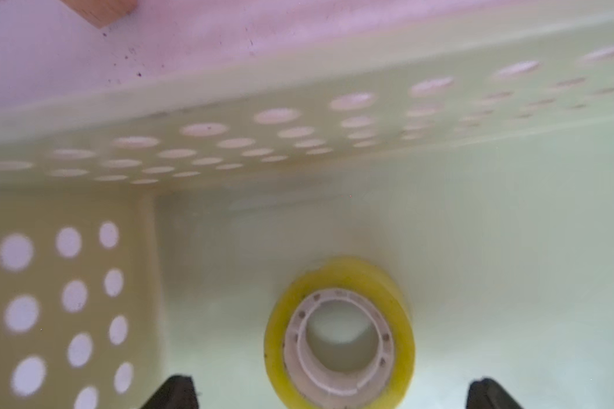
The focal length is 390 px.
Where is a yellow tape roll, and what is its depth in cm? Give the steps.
Pixel: (342, 402)
Opposite edges: (266, 370), (410, 324)
Size in pixels = sqrt((410 - 266)^2 + (370 - 324)^2) = 151 px
Physical size: about 4.8 cm
Depth = focal length * physical size / size in pixels = 390 * 4.8 / 151 = 12.4 cm
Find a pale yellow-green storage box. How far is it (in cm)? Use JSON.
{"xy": [606, 167], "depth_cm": 13.0}
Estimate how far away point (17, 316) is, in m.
0.097
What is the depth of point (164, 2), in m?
0.154
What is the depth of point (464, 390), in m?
0.136
